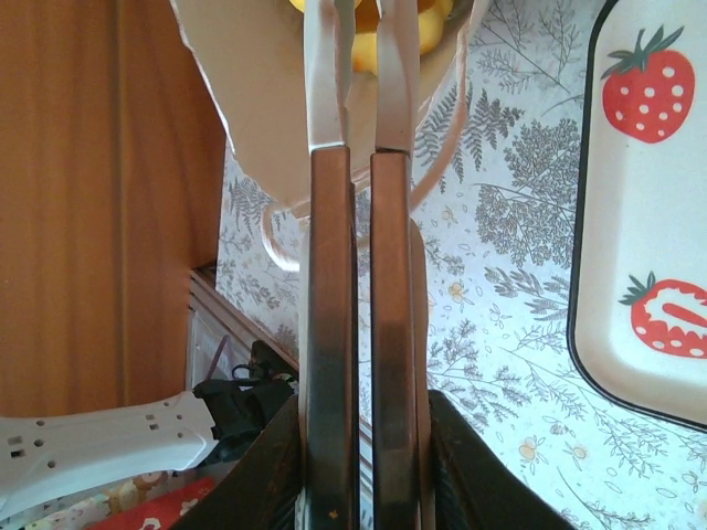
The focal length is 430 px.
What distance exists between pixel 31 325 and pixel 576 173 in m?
0.698

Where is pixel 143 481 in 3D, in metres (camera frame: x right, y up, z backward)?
(-0.381, -0.382, -0.765)

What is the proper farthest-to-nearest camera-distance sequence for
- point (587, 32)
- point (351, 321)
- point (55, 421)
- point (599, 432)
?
point (55, 421)
point (599, 432)
point (587, 32)
point (351, 321)

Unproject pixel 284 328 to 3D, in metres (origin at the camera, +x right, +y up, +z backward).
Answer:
(-0.095, -0.079, -0.576)

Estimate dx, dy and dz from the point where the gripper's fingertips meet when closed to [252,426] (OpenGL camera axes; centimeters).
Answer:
(-11.3, -13.9, -36.8)

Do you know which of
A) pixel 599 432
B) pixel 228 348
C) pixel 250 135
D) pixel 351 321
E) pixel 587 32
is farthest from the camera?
pixel 228 348

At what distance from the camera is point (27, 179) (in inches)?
20.80

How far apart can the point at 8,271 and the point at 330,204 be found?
65.0 centimetres

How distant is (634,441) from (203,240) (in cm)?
66.2

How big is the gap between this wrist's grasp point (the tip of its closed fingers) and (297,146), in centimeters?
19.2

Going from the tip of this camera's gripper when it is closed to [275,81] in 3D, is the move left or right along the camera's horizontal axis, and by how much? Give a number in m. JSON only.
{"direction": "left", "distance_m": 0.049}

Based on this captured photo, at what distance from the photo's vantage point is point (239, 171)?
1.970 feet

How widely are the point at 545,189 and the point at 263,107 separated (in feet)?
0.662

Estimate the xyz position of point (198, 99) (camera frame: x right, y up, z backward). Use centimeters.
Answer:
(-23.3, 25.1, -63.4)

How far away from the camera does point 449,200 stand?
0.366m

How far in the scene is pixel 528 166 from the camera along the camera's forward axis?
314mm

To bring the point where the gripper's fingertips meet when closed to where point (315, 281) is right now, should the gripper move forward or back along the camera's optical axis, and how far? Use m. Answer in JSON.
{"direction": "back", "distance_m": 0.018}

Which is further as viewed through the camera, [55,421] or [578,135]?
[55,421]

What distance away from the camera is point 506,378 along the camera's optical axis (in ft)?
1.149

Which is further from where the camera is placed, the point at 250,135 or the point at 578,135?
the point at 578,135

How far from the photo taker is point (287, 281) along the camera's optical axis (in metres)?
0.554

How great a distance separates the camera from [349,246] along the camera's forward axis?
0.080 metres

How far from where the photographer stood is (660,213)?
10.10 inches

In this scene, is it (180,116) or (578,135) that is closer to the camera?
(578,135)

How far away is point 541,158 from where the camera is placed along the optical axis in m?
0.306

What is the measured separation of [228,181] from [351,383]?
1.968 ft

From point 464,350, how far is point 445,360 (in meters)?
0.024
